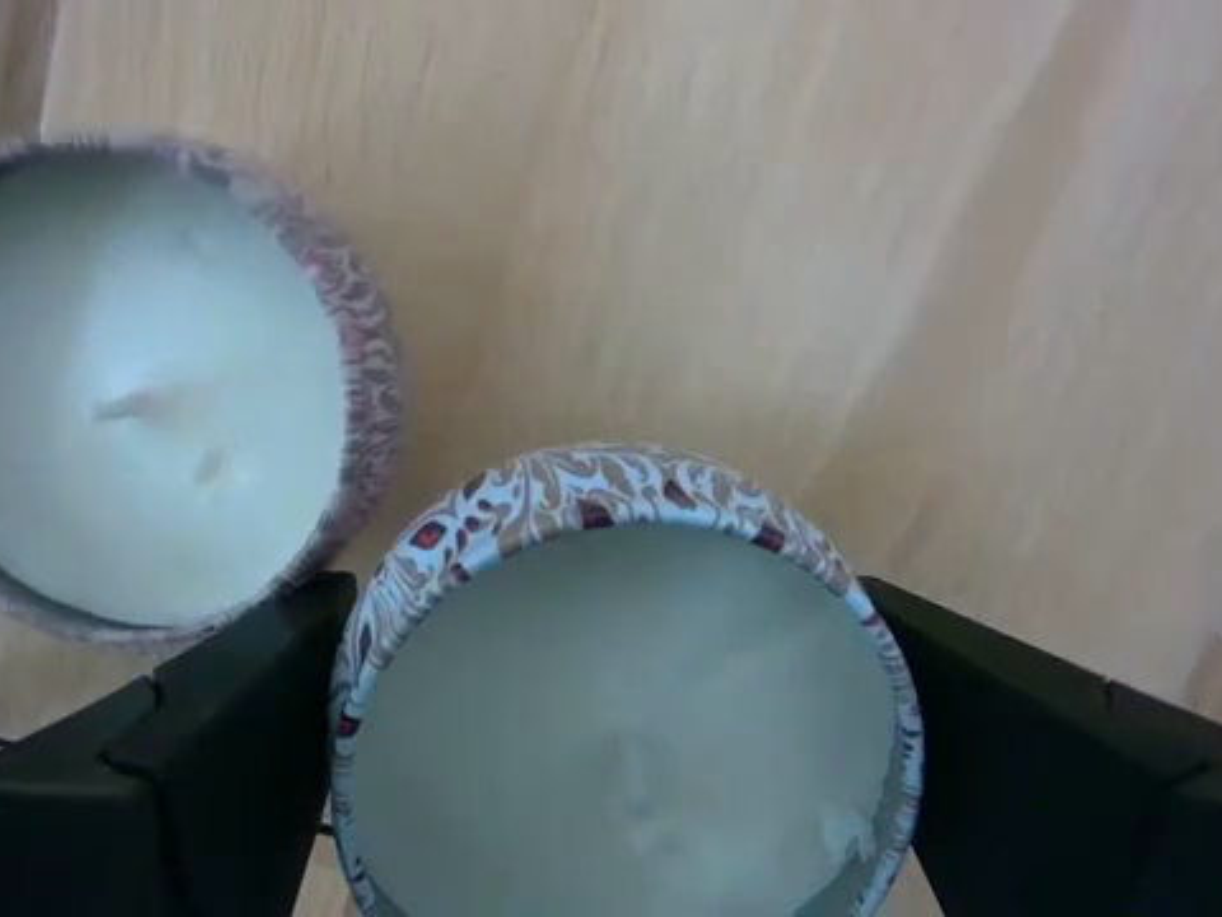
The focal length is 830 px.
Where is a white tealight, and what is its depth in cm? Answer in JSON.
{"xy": [120, 373], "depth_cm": 10.7}
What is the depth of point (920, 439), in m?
0.13
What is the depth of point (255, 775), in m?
0.07
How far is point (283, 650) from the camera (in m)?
0.08
